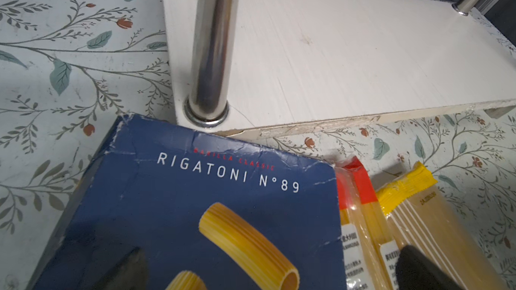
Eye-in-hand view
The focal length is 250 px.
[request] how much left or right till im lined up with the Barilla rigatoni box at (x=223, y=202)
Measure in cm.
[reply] Left 2.6 cm.
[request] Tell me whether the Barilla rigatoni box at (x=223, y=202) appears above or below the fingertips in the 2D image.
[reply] Above.
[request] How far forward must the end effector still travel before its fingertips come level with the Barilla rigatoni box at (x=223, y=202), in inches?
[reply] 1.9 in.
